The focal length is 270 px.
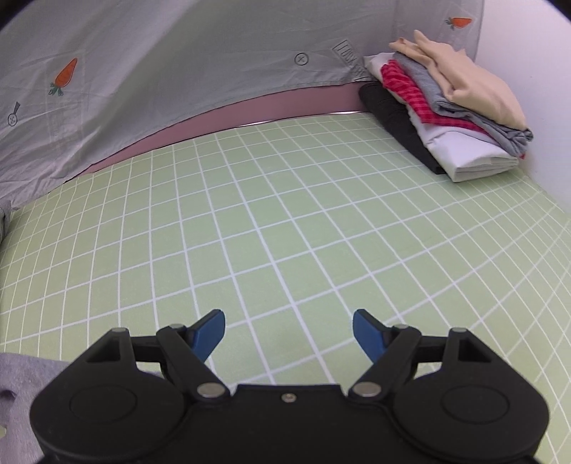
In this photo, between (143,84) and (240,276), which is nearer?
(240,276)

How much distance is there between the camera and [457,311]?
200 millimetres

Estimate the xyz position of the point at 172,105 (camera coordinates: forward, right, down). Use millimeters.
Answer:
(400, -217, -247)

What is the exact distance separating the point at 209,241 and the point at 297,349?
0.139 metres

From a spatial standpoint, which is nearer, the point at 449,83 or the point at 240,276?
the point at 240,276

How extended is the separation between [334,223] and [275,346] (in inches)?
5.54

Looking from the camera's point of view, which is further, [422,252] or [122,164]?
[122,164]

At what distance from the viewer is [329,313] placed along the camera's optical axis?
0.207 meters

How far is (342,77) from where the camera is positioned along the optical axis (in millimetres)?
485

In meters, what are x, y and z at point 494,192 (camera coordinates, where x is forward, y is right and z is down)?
(0.331, 0.328, -0.079)

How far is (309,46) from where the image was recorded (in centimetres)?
42.0

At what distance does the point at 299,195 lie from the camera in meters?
0.304

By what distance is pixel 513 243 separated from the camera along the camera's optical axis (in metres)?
0.253

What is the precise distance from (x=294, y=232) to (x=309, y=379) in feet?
0.469

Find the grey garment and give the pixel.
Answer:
(25, 378)

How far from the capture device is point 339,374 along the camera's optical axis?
0.568ft

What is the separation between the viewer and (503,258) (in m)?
0.237

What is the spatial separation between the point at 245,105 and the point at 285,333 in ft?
1.405
